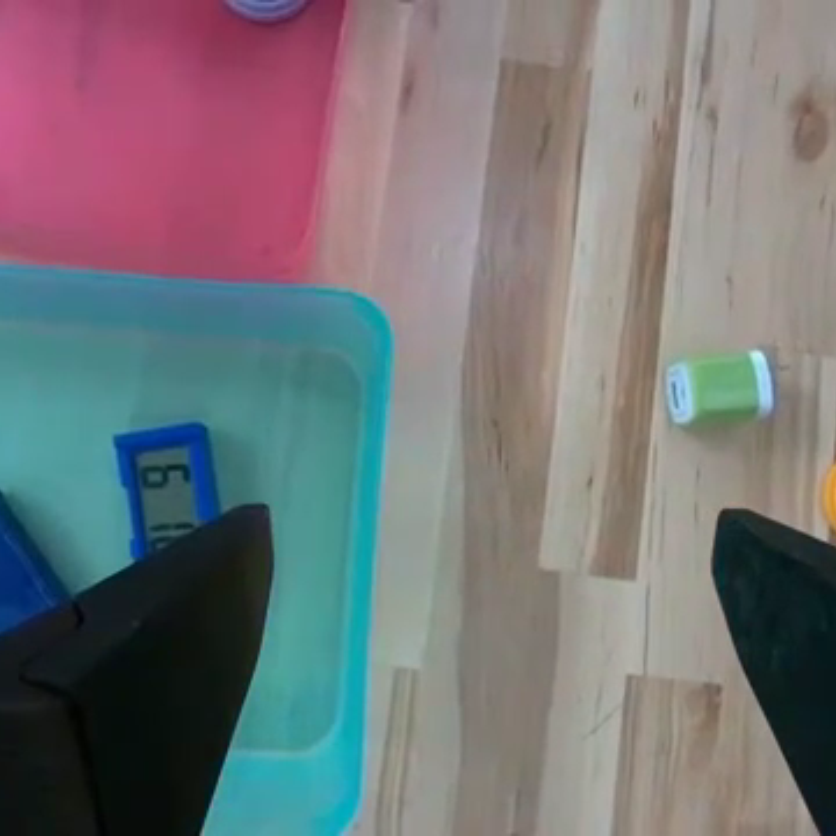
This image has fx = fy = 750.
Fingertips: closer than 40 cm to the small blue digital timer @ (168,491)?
Yes
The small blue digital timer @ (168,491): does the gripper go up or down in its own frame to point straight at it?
Down
